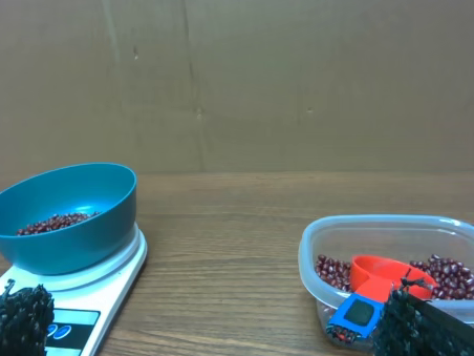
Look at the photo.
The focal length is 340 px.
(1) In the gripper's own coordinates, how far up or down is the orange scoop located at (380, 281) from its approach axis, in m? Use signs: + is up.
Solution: -0.102
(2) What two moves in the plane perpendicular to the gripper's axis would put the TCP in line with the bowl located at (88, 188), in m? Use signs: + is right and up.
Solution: (-0.179, -0.128)
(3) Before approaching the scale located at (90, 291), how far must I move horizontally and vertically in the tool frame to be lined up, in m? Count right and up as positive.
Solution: (-0.134, -0.176)
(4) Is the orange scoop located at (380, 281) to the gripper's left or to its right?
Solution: right
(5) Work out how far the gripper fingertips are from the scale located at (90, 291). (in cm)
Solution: 29.6
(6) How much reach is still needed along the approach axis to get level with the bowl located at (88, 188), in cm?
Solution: 33.9
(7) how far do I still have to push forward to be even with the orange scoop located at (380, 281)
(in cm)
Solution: 12.8
